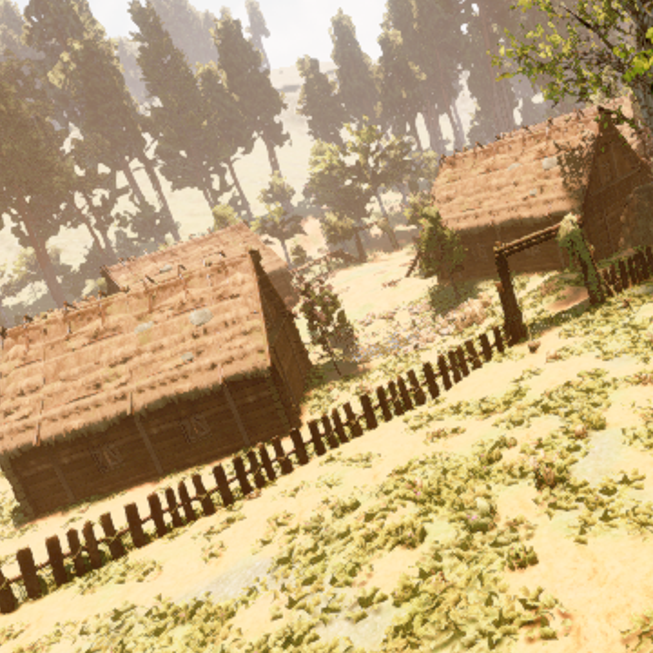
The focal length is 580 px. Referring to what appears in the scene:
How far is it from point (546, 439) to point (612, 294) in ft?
36.2

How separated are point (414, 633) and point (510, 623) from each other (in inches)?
66.4

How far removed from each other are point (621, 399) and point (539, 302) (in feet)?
37.6

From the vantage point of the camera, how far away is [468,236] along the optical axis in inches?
1422

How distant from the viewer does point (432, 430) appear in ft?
56.8

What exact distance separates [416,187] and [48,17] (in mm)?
55651

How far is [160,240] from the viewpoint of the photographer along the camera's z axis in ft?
271

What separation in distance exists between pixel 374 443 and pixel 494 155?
25.1m

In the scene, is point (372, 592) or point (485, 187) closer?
point (372, 592)

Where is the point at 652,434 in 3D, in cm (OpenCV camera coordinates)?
(720, 238, 1201)

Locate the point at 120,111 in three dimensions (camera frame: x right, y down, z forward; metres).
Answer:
(-27.10, -29.33, 82.05)

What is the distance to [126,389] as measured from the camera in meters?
26.6

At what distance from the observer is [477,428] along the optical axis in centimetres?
1595

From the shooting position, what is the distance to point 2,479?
33451 millimetres

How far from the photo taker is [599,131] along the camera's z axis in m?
30.2

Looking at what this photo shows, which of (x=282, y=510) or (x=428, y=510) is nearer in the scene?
(x=428, y=510)

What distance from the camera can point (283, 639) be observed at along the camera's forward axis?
36.4ft

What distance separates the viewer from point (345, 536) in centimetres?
1330

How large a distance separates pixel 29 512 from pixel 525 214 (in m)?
28.5

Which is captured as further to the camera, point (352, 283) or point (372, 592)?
point (352, 283)

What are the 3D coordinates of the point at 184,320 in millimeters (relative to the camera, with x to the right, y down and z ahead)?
(-6200, -369, 27599)

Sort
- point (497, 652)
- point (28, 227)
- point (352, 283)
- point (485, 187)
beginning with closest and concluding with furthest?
1. point (497, 652)
2. point (485, 187)
3. point (352, 283)
4. point (28, 227)

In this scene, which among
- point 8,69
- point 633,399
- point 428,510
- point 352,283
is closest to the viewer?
point 428,510
